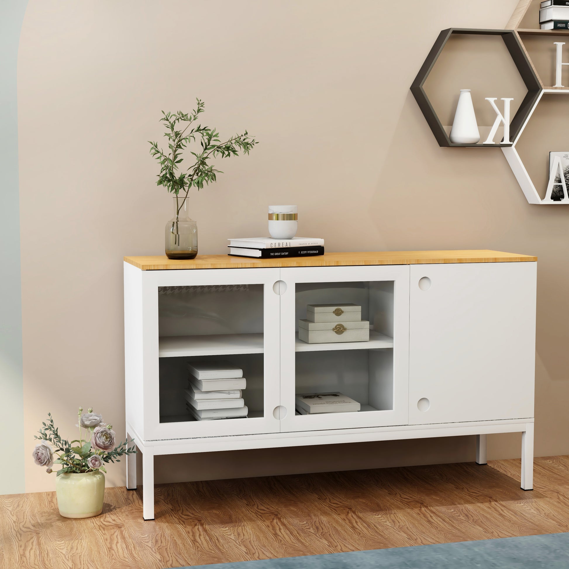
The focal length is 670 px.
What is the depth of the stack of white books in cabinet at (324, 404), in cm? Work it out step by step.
Opposite edges: (295, 406), (360, 403)
Real size ≈ 23.9 cm
Size in the image = √((360 - 295)² + (406 - 403)²) = 65 px
Depth = focal length × real size / size in the image = 670 × 23.9 / 65 = 246.4 cm
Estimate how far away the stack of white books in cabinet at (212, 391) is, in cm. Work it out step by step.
Opposite edges: (187, 388), (245, 388)
Real size ≈ 20.5 cm
Size in the image = 245 - 187 = 58 px
Depth = focal length × real size / size in the image = 670 × 20.5 / 58 = 236.8 cm
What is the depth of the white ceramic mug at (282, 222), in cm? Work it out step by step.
Opposite edges: (282, 205), (282, 239)
Real size ≈ 12.9 cm
Size in the image = 239 - 205 = 34 px
Depth = focal length × real size / size in the image = 670 × 12.9 / 34 = 254.2 cm
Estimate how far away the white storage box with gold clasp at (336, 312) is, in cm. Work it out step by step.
Opposite edges: (307, 313), (360, 312)
Real size ≈ 19.7 cm
Size in the image = √((360 - 307)² + (313 - 312)²) = 53 px
Depth = focal length × real size / size in the image = 670 × 19.7 / 53 = 249.0 cm
